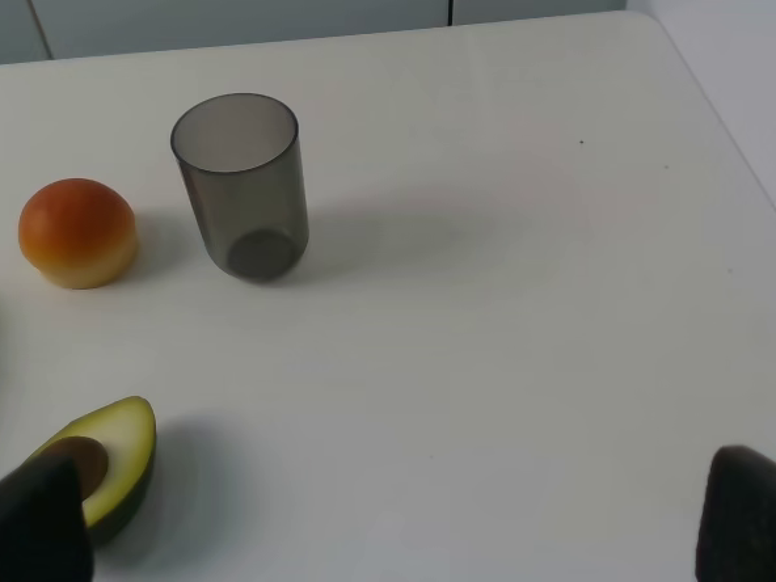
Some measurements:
side offset from the jaws to the cup: 6.7 centimetres to the left.
side offset from the jaws to the avocado: 12.1 centimetres to the left.
side offset from the jaws to the fruit: 16.6 centimetres to the left.
the avocado distance along gripper axis: 21.1 centimetres.
fingertip advance needed to reach the cup: 29.3 centimetres.
the fruit depth value: 45.5 centimetres.
